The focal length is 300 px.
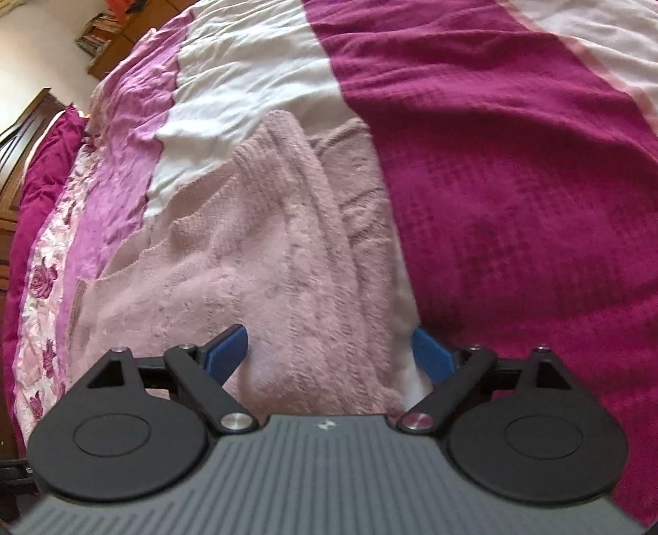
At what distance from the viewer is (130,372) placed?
7.0 cm

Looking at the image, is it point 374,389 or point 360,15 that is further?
point 360,15

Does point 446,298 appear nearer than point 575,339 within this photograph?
No

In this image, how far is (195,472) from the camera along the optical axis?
0.132ft

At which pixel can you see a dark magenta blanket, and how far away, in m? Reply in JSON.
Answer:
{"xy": [513, 185], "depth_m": 0.137}

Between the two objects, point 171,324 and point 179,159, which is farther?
point 179,159

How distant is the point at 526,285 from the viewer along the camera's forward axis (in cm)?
12.1

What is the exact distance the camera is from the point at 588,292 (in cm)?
10.3

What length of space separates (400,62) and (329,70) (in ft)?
0.230

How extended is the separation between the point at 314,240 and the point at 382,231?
3.6cm

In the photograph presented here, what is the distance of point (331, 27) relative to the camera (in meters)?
0.281

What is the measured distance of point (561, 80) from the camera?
13.5 centimetres

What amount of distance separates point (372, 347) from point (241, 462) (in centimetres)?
10.0

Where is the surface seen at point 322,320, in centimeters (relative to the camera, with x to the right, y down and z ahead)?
(-0.3, 2.8, 13.7)

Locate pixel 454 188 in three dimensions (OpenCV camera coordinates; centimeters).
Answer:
(6.9, -3.8, 15.6)

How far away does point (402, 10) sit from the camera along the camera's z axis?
0.772ft

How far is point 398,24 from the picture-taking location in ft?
0.767

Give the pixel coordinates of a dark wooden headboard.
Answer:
[16,139]

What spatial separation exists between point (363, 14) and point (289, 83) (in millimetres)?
123
